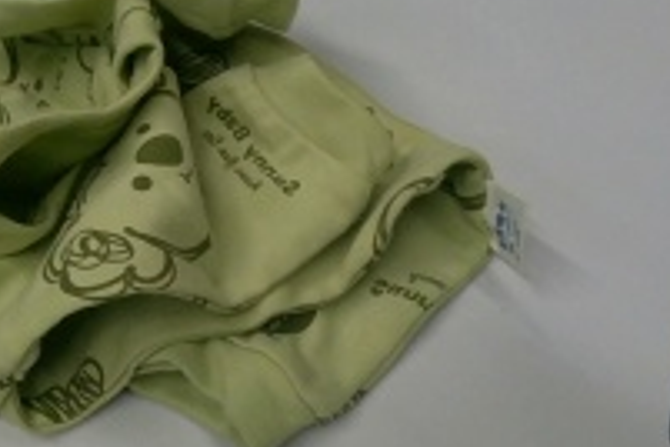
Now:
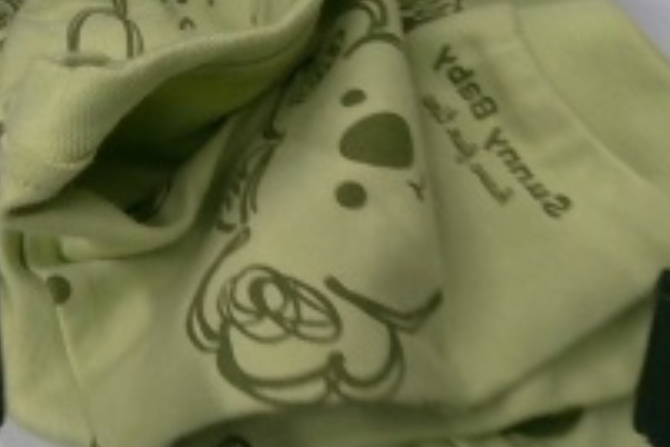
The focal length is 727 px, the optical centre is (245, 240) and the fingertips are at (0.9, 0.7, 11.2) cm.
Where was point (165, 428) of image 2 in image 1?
[31, 333]
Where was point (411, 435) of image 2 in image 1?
[198, 331]
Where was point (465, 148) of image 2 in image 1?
[229, 159]
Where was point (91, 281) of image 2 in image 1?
out of view
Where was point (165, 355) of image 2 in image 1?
[30, 293]
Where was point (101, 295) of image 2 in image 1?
out of view
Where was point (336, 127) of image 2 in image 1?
[134, 147]
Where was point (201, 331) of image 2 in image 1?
[51, 273]
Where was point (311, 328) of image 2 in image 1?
[115, 255]
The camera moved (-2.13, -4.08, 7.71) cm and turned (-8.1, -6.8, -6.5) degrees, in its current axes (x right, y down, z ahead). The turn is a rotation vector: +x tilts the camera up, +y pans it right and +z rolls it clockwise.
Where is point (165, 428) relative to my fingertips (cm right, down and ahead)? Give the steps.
Match in image 1: (31, 333)
Lens distortion: small
Corrected for the turn = (31, 333) rotated by (8.1, 6.8, 6.5) degrees = (120, 210)
Shift in y = 210 - 428 = -218 px
Pixels from centre = 210 - 240 = -30 px
Depth = (focal length * move down - pixels from centre * move ahead) / shift = (727 * (-4.08) - (-30) * 7.71) / (-218) = (-2966.16 - (-231.3)) / (-218) = -2734.86 / (-218) = 12.5 cm
Right of the camera = (x - centre x) * depth / focal length = (165 - 245) * 12.5 / 727 = -1.4 cm
Down from the camera = (y - centre y) * depth / focal length = (428 - 240) * 12.5 / 727 = 3.2 cm
From the fingertips = (right, down, depth) - fingertips = (-1.4, 3.2, 12.5) - (0.9, 0.7, 11.2) = (-2.3, 2.5, 1.3) cm
Between the fingers? no
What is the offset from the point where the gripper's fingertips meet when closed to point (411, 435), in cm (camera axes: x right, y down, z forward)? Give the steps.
Match in image 1: (198, 331)
Lens distortion: small
Corrected for the turn = (198, 331) rotated by (8.1, 6.8, 6.5) degrees = (280, 227)
Shift in y = 227 - 435 = -208 px
Pixels from centre = 227 - 240 = -13 px
Depth = (focal length * move down - pixels from centre * move ahead) / shift = (727 * (-4.08) - (-13) * 7.71) / (-208) = (-2966.16 - (-100.23)) / (-208) = -2865.93 / (-208) = 13.8 cm
Right of the camera = (x - centre x) * depth / focal length = (411 - 245) * 13.8 / 727 = 3.2 cm
Down from the camera = (y - centre y) * depth / focal length = (435 - 240) * 13.8 / 727 = 3.7 cm
From the fingertips = (right, down, depth) - fingertips = (3.2, 3.7, 13.8) - (0.9, 0.7, 11.2) = (2.3, 3.0, 2.6) cm
Between the fingers? no
